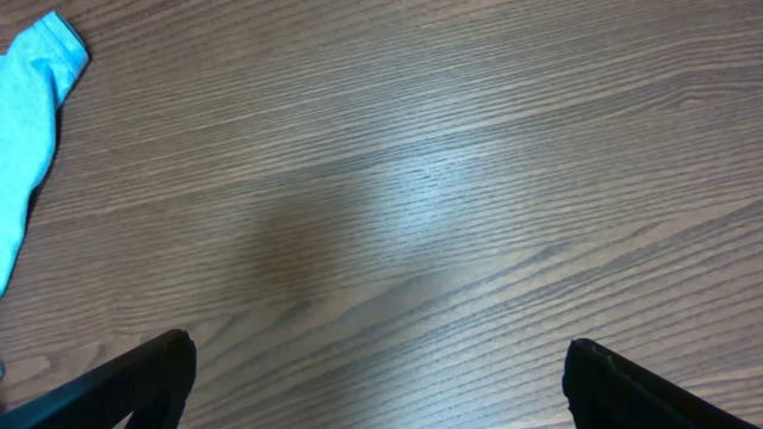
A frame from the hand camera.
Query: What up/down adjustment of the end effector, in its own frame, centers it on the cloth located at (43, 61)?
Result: up by 52 mm
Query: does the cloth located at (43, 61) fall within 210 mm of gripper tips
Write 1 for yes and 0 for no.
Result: 0
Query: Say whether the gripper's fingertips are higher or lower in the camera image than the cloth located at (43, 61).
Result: lower
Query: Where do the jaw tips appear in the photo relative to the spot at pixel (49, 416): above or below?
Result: above
